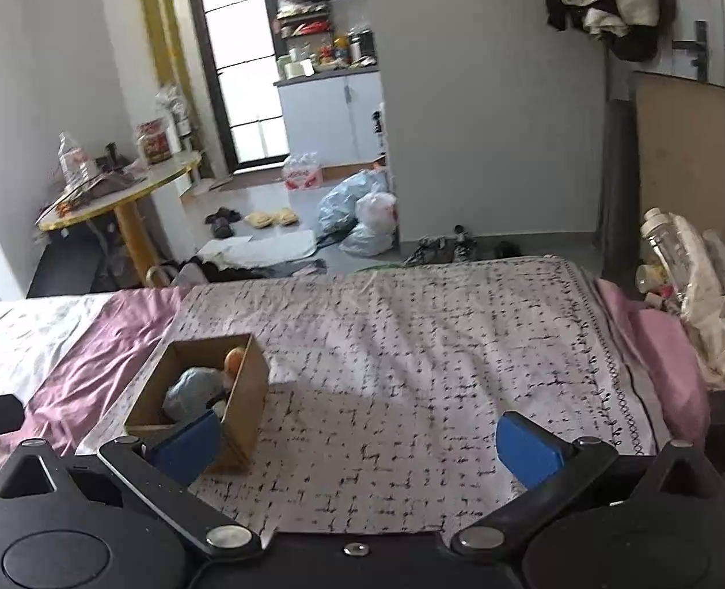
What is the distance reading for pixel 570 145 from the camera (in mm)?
1541

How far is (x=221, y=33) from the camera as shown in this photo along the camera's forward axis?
2.827 meters

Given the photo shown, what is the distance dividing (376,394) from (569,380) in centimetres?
28.5

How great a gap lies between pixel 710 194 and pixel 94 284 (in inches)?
74.84

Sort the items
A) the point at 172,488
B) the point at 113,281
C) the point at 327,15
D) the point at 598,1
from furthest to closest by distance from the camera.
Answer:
the point at 327,15, the point at 113,281, the point at 598,1, the point at 172,488

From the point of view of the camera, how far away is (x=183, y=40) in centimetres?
282.5

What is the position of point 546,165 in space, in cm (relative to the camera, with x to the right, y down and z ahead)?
(76.0, -53.7, 160.6)

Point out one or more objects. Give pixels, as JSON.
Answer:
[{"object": "box", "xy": [207, 408]}]

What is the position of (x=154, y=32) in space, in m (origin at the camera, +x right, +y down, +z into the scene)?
(-1.652, -2.115, 2.670)

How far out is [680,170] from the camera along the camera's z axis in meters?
0.696

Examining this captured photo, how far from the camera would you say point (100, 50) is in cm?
140.5

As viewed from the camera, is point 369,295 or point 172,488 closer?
point 172,488

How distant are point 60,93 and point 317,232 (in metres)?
1.492

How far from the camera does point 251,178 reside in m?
3.322

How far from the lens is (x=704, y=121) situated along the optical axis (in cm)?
65.0

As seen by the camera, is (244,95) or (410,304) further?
(244,95)

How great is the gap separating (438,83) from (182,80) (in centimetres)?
247.9

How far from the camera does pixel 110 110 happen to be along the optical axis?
5.146ft
